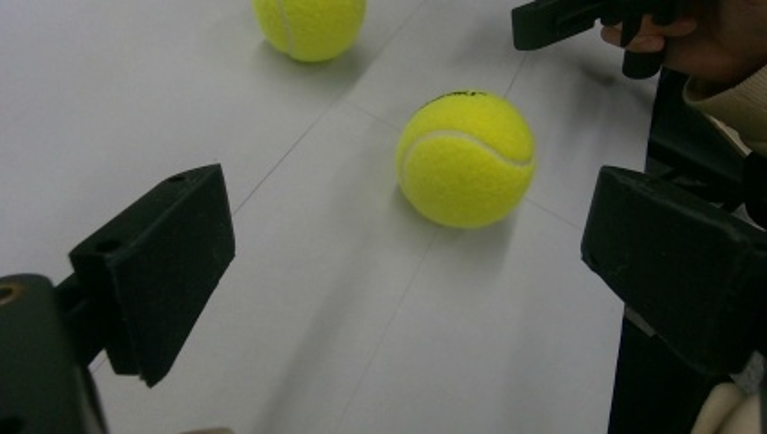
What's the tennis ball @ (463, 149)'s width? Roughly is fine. 62 millimeters
